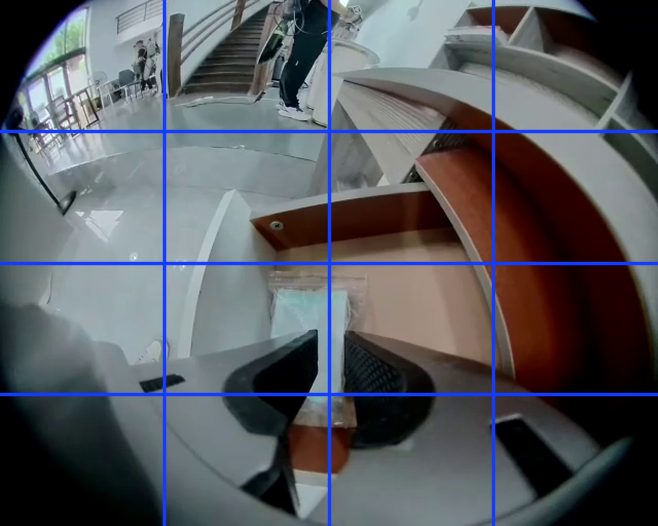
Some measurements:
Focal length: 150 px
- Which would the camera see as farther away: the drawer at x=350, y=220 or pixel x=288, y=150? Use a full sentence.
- In this photo, of the drawer at x=350, y=220 and pixel x=288, y=150, the more distant one is pixel x=288, y=150.
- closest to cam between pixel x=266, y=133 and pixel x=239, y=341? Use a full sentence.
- Comparing pixel x=266, y=133 and pixel x=239, y=341, the smaller distance from the camera belongs to pixel x=239, y=341.
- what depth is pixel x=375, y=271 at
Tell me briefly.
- The estimated depth of pixel x=375, y=271 from the camera is 14.0cm.
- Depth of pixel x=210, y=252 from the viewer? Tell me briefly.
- Measured from the camera, pixel x=210, y=252 is 8.9cm away.
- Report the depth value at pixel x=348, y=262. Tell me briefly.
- The distance between the lens and pixel x=348, y=262 is 14.9cm.
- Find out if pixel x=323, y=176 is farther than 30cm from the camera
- Yes
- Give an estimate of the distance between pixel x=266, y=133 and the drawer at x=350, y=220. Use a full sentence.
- The distance of pixel x=266, y=133 from the drawer at x=350, y=220 is about 113.2cm.
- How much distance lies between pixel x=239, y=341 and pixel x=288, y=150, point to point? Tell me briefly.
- Pixel x=288, y=150 lies at a distance from pixel x=239, y=341 of about 95.7cm.
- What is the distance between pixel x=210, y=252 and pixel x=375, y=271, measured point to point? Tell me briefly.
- Pixel x=375, y=271 lies at a distance from pixel x=210, y=252 of about 13.4cm.
